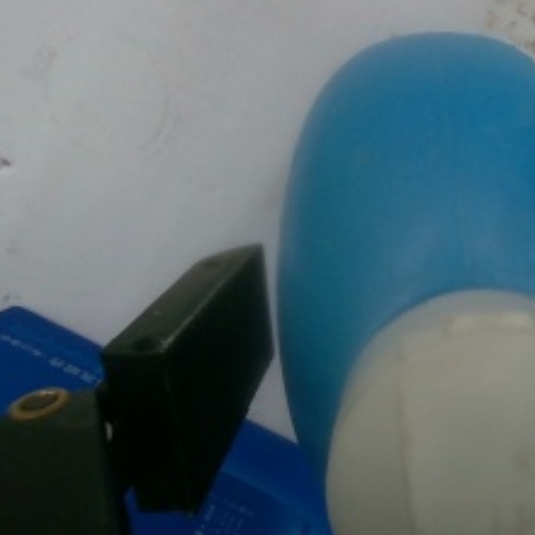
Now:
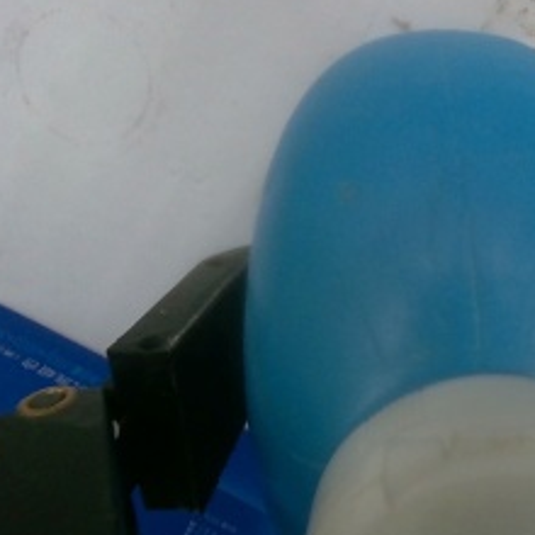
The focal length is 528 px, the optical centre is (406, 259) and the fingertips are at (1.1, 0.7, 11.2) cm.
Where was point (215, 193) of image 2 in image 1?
[226, 199]
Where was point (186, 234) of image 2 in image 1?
[200, 238]
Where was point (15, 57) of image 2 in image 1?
[44, 77]
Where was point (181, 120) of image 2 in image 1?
[196, 131]
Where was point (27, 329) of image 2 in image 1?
[52, 331]
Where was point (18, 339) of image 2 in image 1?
[44, 339]
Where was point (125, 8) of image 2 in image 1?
[144, 30]
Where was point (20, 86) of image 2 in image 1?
[48, 104]
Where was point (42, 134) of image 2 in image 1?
[67, 148]
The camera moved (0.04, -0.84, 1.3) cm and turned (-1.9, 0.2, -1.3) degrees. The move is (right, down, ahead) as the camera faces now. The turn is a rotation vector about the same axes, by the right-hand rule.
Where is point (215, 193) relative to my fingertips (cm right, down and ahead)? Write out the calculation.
Match in image 1: (226, 199)
Lens distortion: small
Without the rotation = (226, 199) rotated by (1.9, -0.2, 1.3) degrees = (225, 177)
Disparity in y = 177 - 193 = -16 px
Pixels from centre = 177 - 259 = -82 px
Depth = (focal length × move down - pixels from centre × move ahead) / disparity = (528 × (-0.84) - (-82) × 1.3) / (-16) = (-443.52 - (-106.6)) / (-16) = -336.92 / (-16) = 21.1 cm
Right of the camera = (x - centre x) × depth / focal length = (215 - 406) × 21.1 / 528 = -7.6 cm
Down from the camera = (y - centre y) × depth / focal length = (193 - 259) × 21.1 / 528 = -2.6 cm
From the fingertips = (right, down, depth) - fingertips = (-7.6, -2.6, 21.1) - (1.1, 0.7, 11.2) = (-8.7, -3.3, 9.9) cm
Between the fingers? no
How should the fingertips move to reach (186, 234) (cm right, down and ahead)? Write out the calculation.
Match in image 1: (200, 238)
Lens distortion: small
Without the rotation = (200, 238) rotated by (1.9, -0.2, 1.3) degrees = (198, 216)
Disparity in y = 216 - 234 = -18 px
Pixels from centre = 216 - 259 = -43 px
Depth = (focal length × move down - pixels from centre × move ahead) / disparity = (528 × (-0.84) - (-43) × 1.3) / (-18) = (-443.52 - (-55.9)) / (-18) = -387.62 / (-18) = 21.5 cm
Right of the camera = (x - centre x) × depth / focal length = (186 - 406) × 21.5 / 528 = -9.0 cm
Down from the camera = (y - centre y) × depth / focal length = (234 - 259) × 21.5 / 528 = -1.0 cm
From the fingertips = (right, down, depth) - fingertips = (-9.0, -1.0, 21.5) - (1.1, 0.7, 11.2) = (-10.1, -1.7, 10.3) cm
Between the fingers? no
